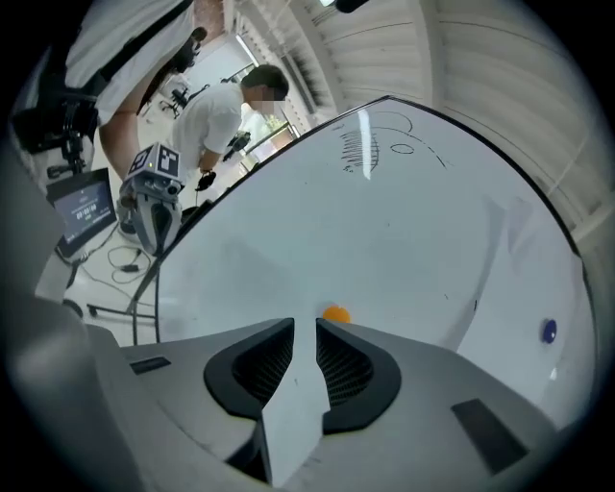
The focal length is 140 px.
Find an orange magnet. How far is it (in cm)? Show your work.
Pixel: (335, 313)
Opposite edges: (323, 311), (350, 315)
Apparent size = sqrt((350 - 323)^2 + (315 - 311)^2) = 27 px
Physical size ≈ 3.1 cm
Distance = focal length * physical size / apparent size = 140 * 3.1 / 27 = 16.1 cm
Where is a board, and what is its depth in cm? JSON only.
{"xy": [384, 231], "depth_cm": 17.1}
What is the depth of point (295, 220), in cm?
22.9
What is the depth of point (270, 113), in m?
3.291
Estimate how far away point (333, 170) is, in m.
0.236
